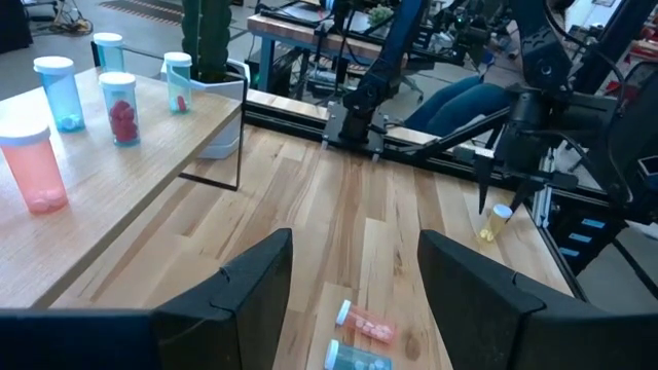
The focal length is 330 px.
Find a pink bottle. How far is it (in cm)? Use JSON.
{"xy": [26, 145], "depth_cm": 19.6}
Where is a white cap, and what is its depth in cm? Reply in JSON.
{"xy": [48, 65], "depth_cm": 27.4}
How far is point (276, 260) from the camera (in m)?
0.080
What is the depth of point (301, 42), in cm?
157.2
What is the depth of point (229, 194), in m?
0.503
